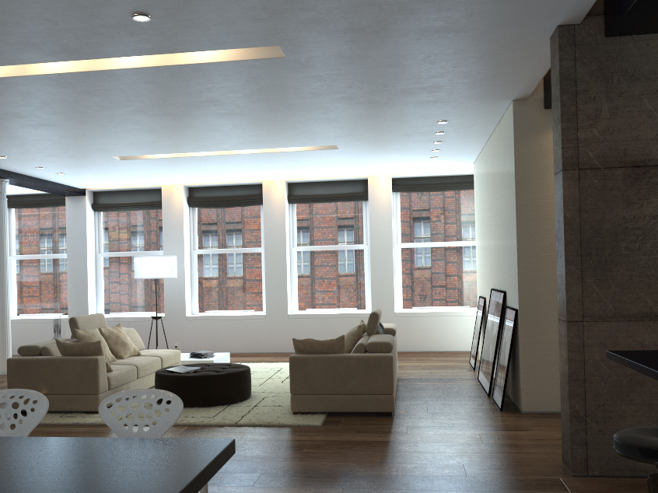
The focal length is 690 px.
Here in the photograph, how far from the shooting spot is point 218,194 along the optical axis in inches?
490

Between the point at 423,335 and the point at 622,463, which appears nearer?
the point at 622,463

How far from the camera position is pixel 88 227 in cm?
1248

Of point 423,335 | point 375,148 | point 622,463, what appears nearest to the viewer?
point 622,463

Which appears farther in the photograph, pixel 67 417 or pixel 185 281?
pixel 185 281

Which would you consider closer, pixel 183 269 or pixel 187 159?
pixel 187 159

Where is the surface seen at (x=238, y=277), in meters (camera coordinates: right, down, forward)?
(-1.64, 0.57, 12.41)

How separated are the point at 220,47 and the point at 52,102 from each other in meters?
2.20

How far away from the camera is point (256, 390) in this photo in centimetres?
805

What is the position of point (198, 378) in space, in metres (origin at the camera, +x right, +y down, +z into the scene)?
(-1.35, 1.37, 7.07)

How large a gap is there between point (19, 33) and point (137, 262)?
22.6 feet

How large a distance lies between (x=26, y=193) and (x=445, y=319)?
7.95m

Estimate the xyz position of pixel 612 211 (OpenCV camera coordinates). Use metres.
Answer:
(1.86, -0.23, 4.60)

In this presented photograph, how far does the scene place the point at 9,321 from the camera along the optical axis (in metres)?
10.1

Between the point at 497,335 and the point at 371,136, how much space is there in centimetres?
275

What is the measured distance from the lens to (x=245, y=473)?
4.75 metres

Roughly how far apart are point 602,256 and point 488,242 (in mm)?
4444

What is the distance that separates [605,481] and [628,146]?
7.15 ft

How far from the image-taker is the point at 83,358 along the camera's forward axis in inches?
271

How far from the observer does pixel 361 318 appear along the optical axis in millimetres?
11798

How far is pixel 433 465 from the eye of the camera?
4884 millimetres

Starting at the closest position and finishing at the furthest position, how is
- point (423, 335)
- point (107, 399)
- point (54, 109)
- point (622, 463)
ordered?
point (107, 399), point (622, 463), point (54, 109), point (423, 335)

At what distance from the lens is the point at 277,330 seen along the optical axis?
11956 millimetres
